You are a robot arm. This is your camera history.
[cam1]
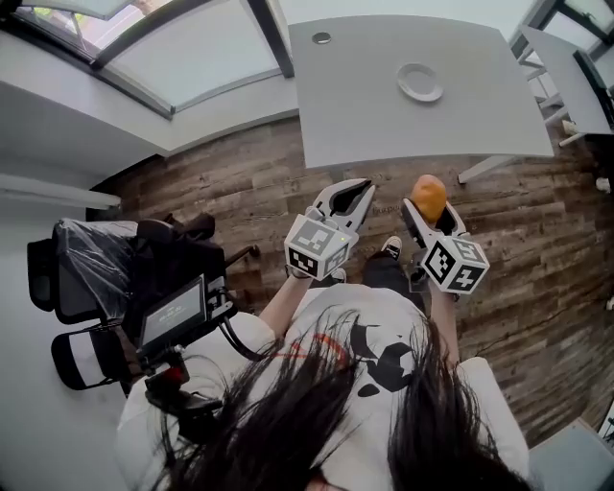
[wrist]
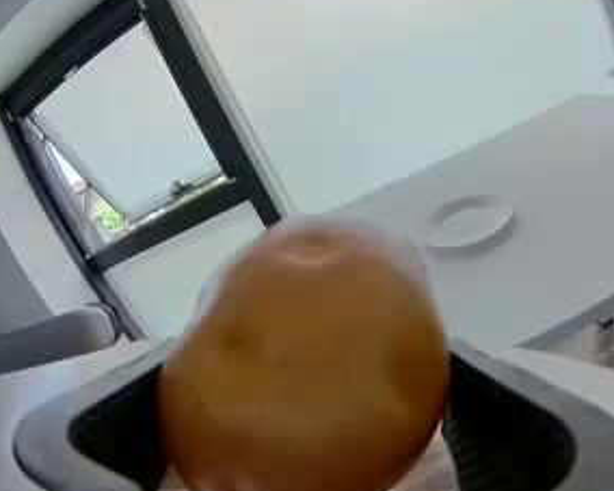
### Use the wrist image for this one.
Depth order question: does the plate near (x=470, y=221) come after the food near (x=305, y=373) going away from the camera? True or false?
true

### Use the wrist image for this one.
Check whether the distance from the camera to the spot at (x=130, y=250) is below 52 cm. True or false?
false

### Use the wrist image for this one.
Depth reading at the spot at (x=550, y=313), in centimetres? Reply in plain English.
The camera is separated from the spot at (x=550, y=313) by 27.5 cm.

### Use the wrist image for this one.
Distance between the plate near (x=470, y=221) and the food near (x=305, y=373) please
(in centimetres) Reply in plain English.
The real-world distance between the plate near (x=470, y=221) and the food near (x=305, y=373) is approximately 47.8 cm.

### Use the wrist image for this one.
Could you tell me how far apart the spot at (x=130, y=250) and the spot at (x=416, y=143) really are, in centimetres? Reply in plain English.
The estimated distance from the spot at (x=416, y=143) to the spot at (x=130, y=250) is 121.5 cm.

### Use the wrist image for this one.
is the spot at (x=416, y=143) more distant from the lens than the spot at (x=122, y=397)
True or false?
true

